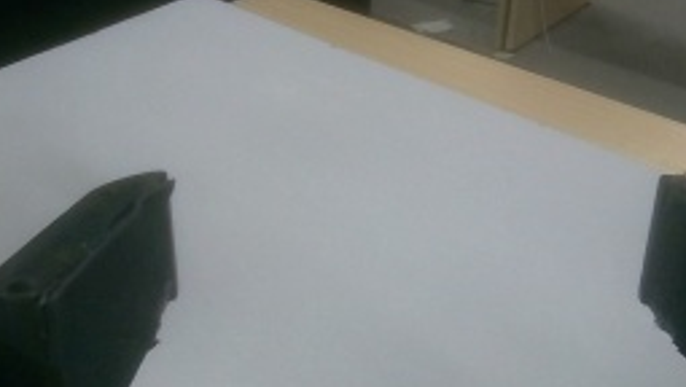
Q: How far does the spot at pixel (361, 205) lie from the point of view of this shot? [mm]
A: 348
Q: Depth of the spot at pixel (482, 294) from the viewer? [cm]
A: 29.4
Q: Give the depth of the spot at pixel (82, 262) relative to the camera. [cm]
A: 6.9
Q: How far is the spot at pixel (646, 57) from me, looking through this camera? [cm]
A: 178.9
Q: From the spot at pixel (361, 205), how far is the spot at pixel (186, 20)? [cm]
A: 31.7
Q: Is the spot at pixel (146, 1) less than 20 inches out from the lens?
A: No.
